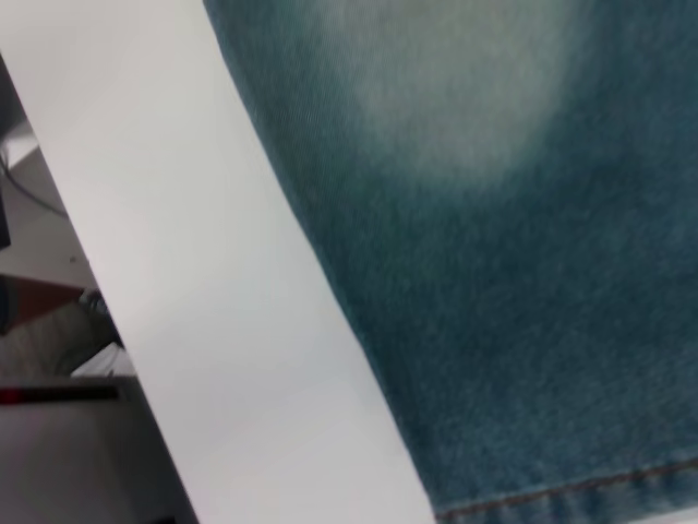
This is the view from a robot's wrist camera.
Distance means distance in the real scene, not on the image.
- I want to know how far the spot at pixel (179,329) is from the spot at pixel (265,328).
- Approximately 4.0 centimetres.
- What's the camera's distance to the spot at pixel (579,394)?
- Approximately 21.9 centimetres.
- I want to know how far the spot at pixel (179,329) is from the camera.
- Approximately 27.7 centimetres.
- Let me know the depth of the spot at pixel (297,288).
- Approximately 26.2 centimetres.
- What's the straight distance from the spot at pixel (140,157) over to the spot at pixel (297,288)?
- Approximately 10.1 centimetres.
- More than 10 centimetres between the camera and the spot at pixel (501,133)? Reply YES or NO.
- YES.
